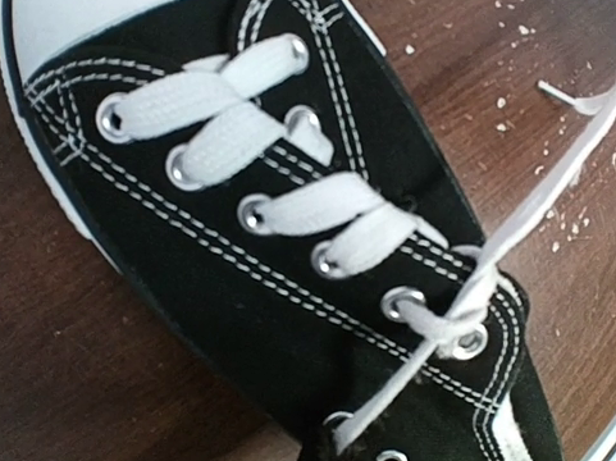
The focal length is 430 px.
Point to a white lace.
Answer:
(425, 348)

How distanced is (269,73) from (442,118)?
0.08m

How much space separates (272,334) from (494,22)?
0.15 metres

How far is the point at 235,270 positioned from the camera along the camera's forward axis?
0.273 ft

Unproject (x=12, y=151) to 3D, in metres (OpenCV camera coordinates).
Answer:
(-0.085, -0.022, 0.102)

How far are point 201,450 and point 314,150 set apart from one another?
9.3cm

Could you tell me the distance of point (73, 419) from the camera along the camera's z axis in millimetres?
105

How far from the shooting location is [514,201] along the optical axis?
0.483 feet

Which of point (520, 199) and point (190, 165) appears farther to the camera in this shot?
point (520, 199)

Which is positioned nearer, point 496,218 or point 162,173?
point 162,173

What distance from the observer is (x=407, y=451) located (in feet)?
0.31

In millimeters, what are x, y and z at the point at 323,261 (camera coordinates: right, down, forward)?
(3, 6, 82)

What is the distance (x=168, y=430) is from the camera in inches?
4.43

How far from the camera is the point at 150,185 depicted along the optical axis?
78 millimetres

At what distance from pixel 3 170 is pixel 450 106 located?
0.14 m

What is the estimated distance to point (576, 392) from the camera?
0.516 feet

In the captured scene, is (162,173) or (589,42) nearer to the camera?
(162,173)

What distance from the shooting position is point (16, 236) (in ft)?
0.34
